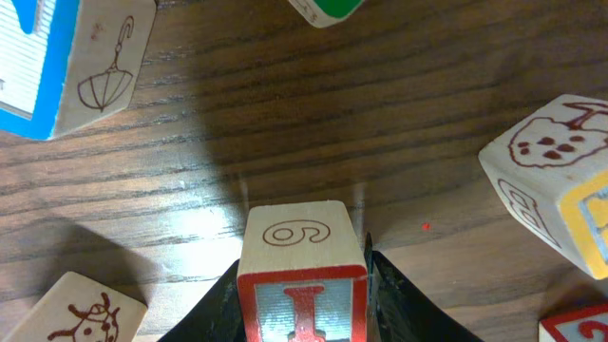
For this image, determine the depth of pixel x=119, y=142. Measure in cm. Approx. 8.7 cm.
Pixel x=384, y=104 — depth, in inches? Approx. 3.4 in.
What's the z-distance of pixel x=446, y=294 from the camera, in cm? Approx. 11.6 cm.
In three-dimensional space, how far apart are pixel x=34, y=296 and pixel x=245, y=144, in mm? Approx. 93 mm.
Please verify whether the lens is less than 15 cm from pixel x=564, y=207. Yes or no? Yes.
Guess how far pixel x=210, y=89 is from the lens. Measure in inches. Approx. 3.3 in.
